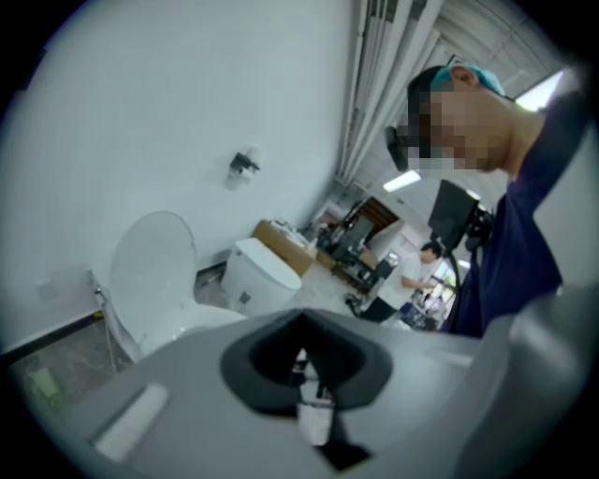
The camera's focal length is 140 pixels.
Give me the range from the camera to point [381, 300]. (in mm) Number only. 1334
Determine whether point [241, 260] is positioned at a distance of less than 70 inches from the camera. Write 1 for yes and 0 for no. 1
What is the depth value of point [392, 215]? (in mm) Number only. 4054
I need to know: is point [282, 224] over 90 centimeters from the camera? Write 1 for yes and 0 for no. 1
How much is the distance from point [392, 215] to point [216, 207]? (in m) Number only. 4.825
